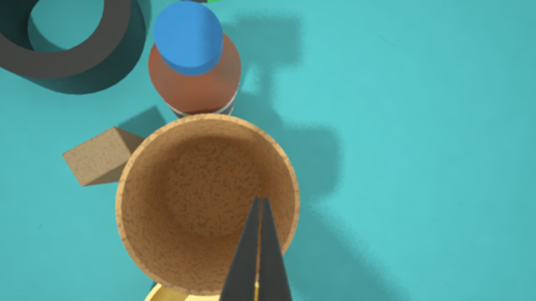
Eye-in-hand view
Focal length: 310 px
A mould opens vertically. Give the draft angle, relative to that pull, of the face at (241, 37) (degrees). 90°
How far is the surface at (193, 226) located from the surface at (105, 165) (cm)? 10.6 cm
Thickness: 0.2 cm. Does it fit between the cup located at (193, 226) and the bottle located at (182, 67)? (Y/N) Y
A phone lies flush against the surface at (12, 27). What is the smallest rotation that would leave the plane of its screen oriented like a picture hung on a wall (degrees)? 0°
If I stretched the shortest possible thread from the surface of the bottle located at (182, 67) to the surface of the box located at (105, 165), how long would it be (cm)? 3.3 cm
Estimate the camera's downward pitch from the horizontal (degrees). 80°
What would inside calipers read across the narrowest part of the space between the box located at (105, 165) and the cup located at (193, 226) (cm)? 0.7 cm
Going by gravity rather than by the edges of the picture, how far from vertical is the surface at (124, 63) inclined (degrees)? 0°
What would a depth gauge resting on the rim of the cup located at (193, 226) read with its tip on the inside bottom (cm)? 11.4 cm
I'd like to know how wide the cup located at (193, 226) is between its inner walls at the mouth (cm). 9.0 cm
